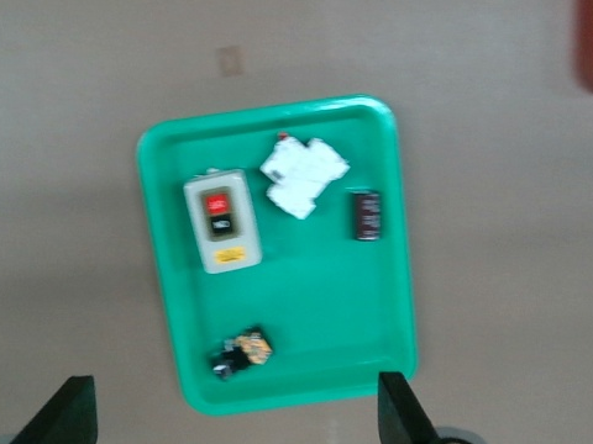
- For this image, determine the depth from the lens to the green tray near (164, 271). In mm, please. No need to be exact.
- 500 millimetres
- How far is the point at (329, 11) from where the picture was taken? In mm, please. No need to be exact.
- 480 millimetres
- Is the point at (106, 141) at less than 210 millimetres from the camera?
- no
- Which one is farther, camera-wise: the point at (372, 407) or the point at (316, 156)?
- the point at (372, 407)
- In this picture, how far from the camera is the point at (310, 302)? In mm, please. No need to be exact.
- 547 millimetres
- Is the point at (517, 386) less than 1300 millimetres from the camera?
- yes
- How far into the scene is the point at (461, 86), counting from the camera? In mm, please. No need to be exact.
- 505 millimetres
